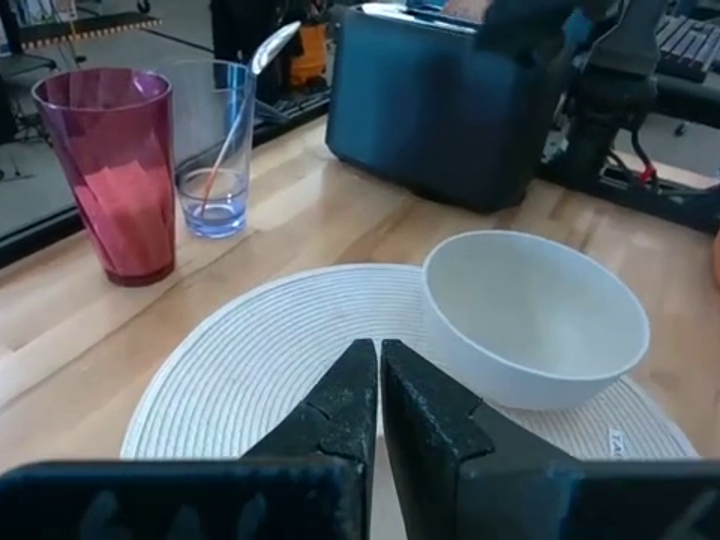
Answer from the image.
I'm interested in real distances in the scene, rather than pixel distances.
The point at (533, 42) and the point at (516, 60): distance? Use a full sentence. The vector from the point at (533, 42) to the point at (516, 60) has a length of 0.087 meters.
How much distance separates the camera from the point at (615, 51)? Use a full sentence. The camera's distance to the point at (615, 51) comes out to 0.537 meters.
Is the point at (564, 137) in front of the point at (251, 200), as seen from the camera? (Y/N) N.
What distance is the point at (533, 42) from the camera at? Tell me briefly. The point at (533, 42) sits 0.370 meters from the camera.
